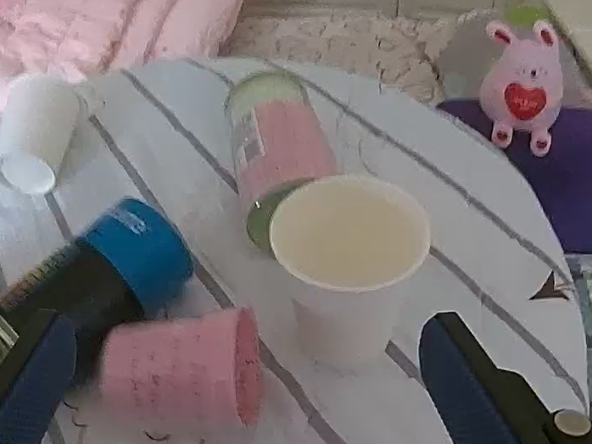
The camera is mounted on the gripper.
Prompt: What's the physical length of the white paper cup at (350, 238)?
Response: roughly 9.2 centimeters

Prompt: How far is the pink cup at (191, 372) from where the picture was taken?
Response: roughly 21.9 centimeters

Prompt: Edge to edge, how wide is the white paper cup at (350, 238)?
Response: roughly 6.5 centimeters

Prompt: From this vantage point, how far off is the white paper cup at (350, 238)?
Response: roughly 22.9 centimeters

